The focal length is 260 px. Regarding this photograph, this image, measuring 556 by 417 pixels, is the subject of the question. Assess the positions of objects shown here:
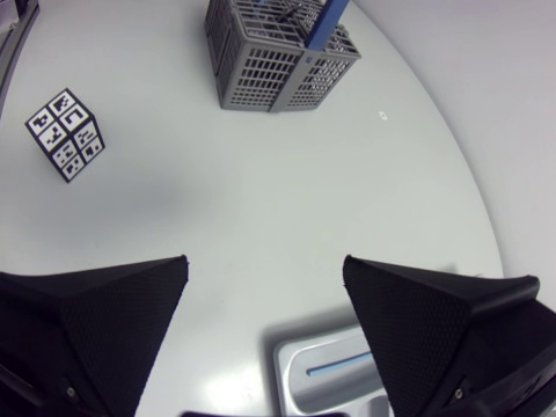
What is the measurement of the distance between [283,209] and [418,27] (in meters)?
0.654

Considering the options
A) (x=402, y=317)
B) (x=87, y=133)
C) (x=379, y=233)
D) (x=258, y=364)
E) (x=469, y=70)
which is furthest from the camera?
(x=469, y=70)

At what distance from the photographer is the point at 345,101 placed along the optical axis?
40.7 cm

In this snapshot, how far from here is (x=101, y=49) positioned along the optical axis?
272 mm

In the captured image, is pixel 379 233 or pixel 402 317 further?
pixel 379 233

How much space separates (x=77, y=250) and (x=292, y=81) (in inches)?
11.60

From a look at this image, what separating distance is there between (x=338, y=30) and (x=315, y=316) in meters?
0.342

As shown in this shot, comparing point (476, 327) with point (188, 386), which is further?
point (188, 386)

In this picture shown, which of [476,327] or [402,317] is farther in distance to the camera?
[402,317]

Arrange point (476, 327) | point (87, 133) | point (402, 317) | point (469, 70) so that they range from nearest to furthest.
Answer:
point (476, 327), point (402, 317), point (87, 133), point (469, 70)

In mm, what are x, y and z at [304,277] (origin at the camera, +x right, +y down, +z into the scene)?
(29, 75, 281)

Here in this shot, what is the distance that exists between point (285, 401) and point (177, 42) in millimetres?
482

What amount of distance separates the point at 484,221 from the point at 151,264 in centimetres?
67.1

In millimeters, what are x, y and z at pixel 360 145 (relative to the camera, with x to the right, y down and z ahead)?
(127, -95, 382)

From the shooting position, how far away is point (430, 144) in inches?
18.63

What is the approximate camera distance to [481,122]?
472mm

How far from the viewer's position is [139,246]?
22.8 centimetres

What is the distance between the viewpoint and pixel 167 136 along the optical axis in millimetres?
274

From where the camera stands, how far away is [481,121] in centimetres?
47.0

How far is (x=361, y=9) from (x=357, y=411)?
973mm

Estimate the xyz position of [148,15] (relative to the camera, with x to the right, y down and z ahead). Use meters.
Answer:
(-0.222, -0.332, 0.324)

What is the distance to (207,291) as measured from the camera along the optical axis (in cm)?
24.0

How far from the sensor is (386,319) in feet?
0.235
